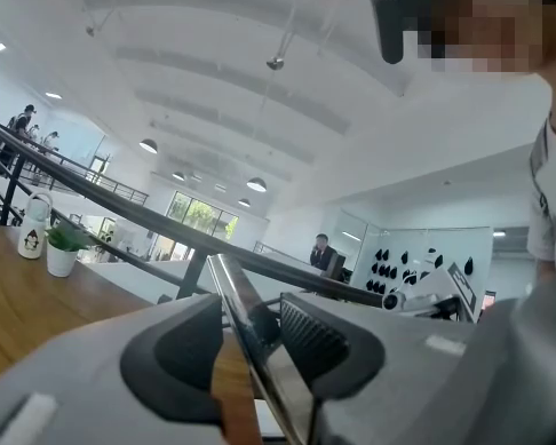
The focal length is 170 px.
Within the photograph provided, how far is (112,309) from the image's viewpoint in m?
0.325

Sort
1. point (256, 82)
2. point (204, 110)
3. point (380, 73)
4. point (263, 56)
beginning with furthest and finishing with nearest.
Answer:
point (204, 110) > point (256, 82) > point (263, 56) > point (380, 73)

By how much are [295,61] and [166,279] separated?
302.5 centimetres

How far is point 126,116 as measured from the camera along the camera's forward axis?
2980 millimetres

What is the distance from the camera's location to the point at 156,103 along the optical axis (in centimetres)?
307.8

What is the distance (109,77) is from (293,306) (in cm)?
491.0

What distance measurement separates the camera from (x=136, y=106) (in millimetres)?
3083

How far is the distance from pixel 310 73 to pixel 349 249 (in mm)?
3497

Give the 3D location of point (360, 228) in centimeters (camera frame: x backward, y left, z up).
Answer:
(-390.2, -191.2, -14.8)

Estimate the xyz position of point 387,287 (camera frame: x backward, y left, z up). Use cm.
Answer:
(-321.4, -221.8, -132.1)

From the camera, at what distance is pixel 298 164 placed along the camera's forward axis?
4306mm

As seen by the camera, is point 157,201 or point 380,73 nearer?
point 380,73

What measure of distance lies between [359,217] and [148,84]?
588.2 cm

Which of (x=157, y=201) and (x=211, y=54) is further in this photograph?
(x=157, y=201)

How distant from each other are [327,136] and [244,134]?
191.7cm

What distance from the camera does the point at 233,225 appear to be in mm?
5555

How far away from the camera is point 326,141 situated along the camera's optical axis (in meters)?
3.436

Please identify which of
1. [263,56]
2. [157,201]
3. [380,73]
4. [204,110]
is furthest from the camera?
[157,201]

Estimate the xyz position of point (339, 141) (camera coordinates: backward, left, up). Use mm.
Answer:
(-3330, -1306, 1649)

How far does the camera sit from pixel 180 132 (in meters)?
4.033

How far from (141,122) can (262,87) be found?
386.5 cm

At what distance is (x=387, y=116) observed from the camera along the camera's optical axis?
232.9 cm

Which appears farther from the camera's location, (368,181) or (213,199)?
(213,199)
